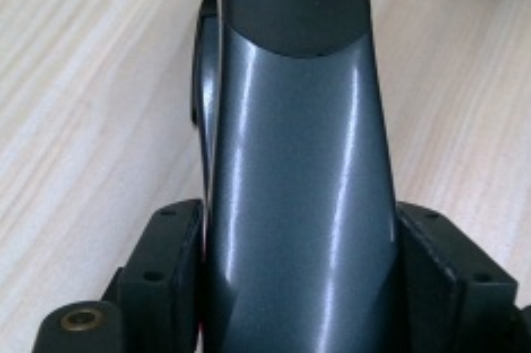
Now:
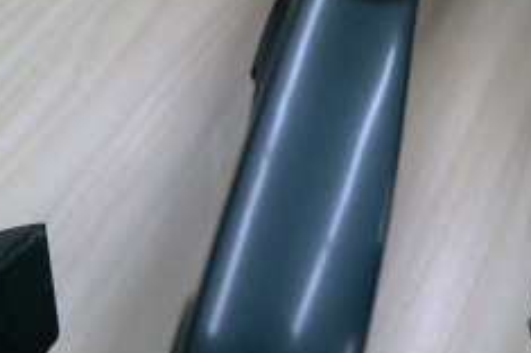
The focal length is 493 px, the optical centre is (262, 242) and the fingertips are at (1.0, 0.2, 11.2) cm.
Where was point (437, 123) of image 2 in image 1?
[508, 148]
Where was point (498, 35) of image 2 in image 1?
out of view
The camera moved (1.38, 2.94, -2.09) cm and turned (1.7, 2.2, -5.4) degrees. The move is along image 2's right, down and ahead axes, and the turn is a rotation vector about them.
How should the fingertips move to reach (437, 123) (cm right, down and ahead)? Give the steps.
In image 1: (508, 148)
Lens distortion: small
Without the rotation = (508, 148) rotated by (-1.7, -2.2, 5.4) degrees = (491, 187)
Disparity in y = 187 − 123 = 64 px
Pixels from centre = 187 − 242 = -55 px
Depth = (focal length × move down − pixels from centre × move ahead) ÷ disparity = (493 × 2.94 − (-55) × (-2.09)) ÷ 64 = (1449.42 − 114.95) ÷ 64 = 1334.47 ÷ 64 = 20.9 cm
Right of the camera = (x − centre x) × depth ÷ focal length = (437 − 262) × 20.9 ÷ 493 = 7.4 cm
Down from the camera = (y − centre y) × depth ÷ focal length = (123 − 242) × 20.9 ÷ 493 = -5.0 cm
Offset = (right, down, depth) − fingertips = (7.4, -5.0, 20.9) − (1.0, 0.2, 11.2) = (6.4, -5.2, 9.7) cm
Between the fingers? no
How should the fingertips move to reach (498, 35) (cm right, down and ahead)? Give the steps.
In image 1: out of view, so can't triangulate
Estimated depth ≈ 23.8 cm
Right of the camera ≈ 11.5 cm
Down from the camera ≈ -10.1 cm
Offset = (right, down, depth) − fingertips = (11.5, -10.1, 23.8) − (1.0, 0.2, 11.2) = (10.5, -10.3, 12.6) cm
Between the fingers? no
